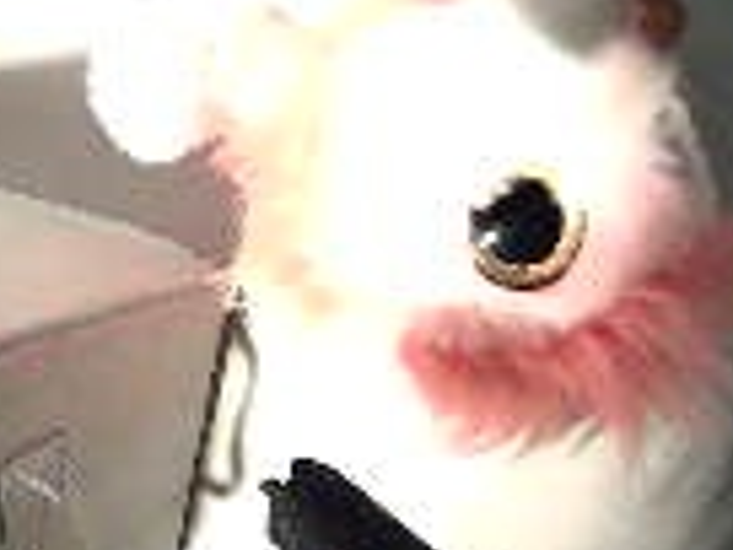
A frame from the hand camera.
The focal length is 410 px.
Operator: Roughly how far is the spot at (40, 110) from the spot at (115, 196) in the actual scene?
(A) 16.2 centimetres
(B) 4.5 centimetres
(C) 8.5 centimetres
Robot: C
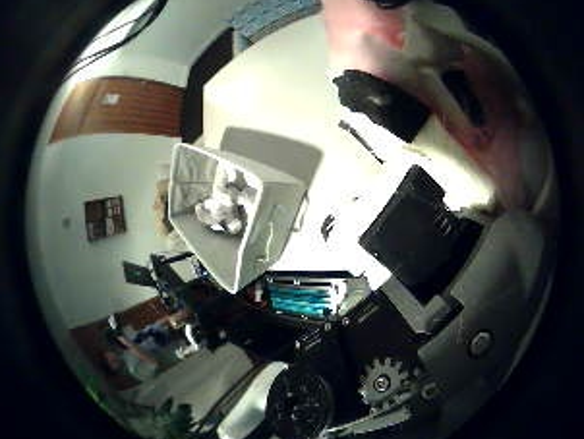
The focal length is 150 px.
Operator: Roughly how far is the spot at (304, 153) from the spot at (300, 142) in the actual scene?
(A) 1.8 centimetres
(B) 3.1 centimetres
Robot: B
